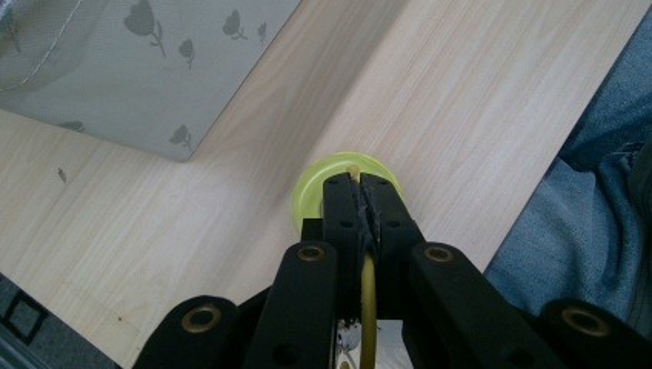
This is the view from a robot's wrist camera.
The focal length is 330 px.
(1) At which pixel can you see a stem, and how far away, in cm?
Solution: column 368, row 303, 8.1 centimeters
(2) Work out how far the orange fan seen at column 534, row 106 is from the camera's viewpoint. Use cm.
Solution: I don't see an orange fan.
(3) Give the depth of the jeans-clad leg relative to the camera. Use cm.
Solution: 29.5 centimeters
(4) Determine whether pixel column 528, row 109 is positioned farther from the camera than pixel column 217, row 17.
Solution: Yes
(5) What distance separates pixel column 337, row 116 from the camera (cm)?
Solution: 30.6 centimeters
